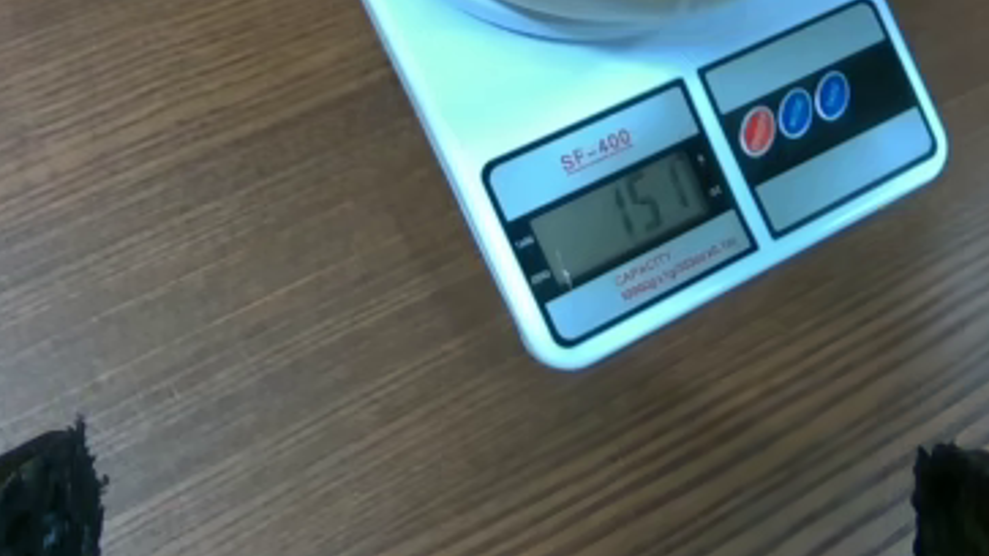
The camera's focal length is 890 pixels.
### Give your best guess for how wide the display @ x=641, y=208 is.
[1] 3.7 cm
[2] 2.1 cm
2

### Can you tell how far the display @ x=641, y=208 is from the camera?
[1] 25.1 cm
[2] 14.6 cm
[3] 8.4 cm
1

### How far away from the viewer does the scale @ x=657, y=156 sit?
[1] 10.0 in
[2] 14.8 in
1

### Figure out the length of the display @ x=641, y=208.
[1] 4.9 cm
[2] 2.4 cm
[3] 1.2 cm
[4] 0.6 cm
1

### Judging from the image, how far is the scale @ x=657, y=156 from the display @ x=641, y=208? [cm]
1.6 cm.

